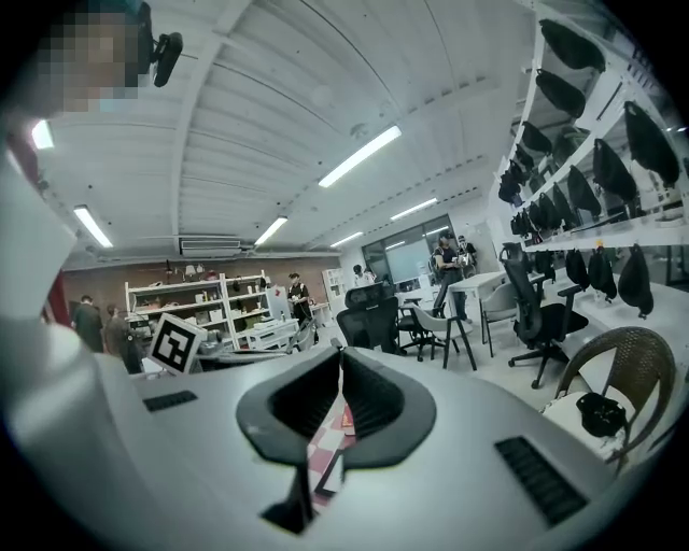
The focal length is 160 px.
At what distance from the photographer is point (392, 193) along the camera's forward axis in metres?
3.389

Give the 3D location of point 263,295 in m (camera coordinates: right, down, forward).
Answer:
(-2.079, 0.644, 3.886)

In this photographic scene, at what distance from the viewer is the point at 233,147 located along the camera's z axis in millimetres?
1370

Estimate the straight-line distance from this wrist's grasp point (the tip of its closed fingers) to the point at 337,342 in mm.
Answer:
1530

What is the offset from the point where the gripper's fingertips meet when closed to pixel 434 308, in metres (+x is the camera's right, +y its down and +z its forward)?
(1.074, 0.399, 1.655)

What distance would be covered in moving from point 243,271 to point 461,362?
4828mm

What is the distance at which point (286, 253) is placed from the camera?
454.2cm

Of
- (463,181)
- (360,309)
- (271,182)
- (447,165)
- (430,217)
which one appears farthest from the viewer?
(430,217)

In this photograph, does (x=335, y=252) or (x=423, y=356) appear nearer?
(x=423, y=356)

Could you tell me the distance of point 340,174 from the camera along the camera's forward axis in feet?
6.223

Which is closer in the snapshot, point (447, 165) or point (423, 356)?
point (423, 356)

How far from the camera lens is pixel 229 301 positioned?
3.235m

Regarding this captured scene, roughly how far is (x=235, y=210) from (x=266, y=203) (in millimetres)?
599

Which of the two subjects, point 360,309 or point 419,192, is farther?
point 419,192

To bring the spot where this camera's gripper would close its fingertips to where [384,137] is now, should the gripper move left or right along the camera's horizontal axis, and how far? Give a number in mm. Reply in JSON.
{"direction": "right", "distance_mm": 427}

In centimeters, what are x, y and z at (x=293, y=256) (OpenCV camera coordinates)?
(-153.0, -40.9, 473.2)

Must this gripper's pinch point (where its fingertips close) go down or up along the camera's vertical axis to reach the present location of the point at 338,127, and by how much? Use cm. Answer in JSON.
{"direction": "up", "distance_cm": 170.6}

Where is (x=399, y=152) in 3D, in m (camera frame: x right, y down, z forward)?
(0.854, -1.820, 2.112)

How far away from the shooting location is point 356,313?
46.41 inches

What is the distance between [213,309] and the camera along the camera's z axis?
10.189ft

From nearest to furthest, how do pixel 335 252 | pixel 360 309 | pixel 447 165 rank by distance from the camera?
pixel 360 309, pixel 447 165, pixel 335 252

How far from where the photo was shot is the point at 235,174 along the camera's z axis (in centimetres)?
177.3

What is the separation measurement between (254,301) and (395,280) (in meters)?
3.987

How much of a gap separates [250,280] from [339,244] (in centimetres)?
267.2

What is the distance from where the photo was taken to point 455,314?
209.6 centimetres

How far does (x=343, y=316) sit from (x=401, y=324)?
1.199 meters

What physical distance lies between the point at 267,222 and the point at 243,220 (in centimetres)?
53.0
